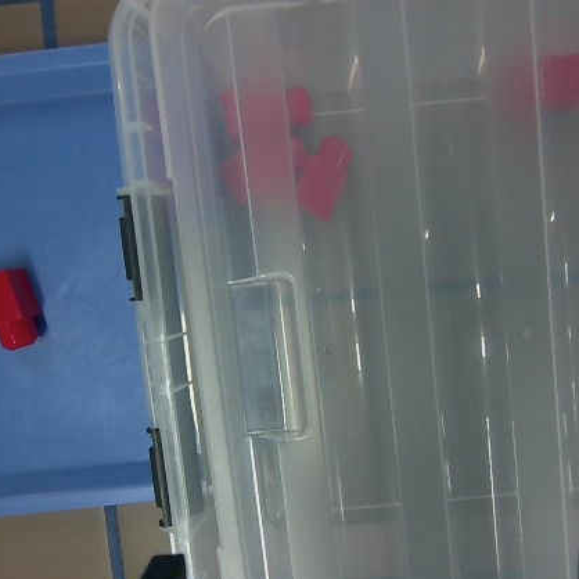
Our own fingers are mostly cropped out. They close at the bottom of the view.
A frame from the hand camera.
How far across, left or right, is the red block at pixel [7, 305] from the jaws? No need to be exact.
25 centimeters to the left
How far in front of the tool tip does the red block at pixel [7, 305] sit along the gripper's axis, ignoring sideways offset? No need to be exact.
approximately 31 centimeters
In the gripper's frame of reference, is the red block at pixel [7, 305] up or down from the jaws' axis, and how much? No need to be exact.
4 centimeters up
